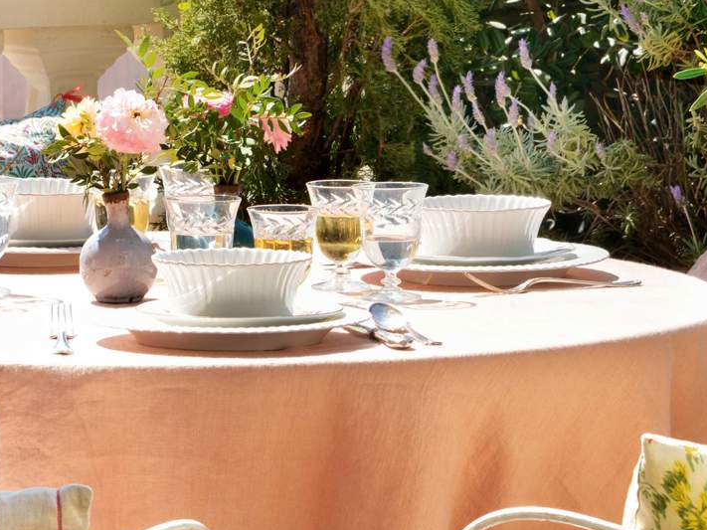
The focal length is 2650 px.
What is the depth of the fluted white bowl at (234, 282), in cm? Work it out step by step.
Edge pixels: (158, 278), (308, 278)
True size ≈ 17.5 cm
Size in pixels = 308 − 158 = 150 px
Depth = focal length × true size / size in pixels = 2650 × 17.5 / 150 = 309.2 cm
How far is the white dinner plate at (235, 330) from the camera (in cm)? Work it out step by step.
Edge pixels: (125, 328), (344, 327)
True size ≈ 25.0 cm
Size in pixels = √((344 − 125)² + (328 − 327)²) = 219 px
Depth = focal length × true size / size in pixels = 2650 × 25.0 / 219 = 302.5 cm
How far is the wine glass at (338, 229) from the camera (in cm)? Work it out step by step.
Edge pixels: (338, 180), (338, 292)
True size ≈ 14.0 cm
Size in pixels = 292 − 180 = 112 px
Depth = focal length × true size / size in pixels = 2650 × 14.0 / 112 = 331.2 cm
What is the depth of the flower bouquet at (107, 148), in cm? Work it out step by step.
Edge pixels: (139, 90), (82, 185)
True size ≈ 15.3 cm
Size in pixels = √((139 − 82)² + (185 − 90)²) = 111 px
Depth = focal length × true size / size in pixels = 2650 × 15.3 / 111 = 365.3 cm
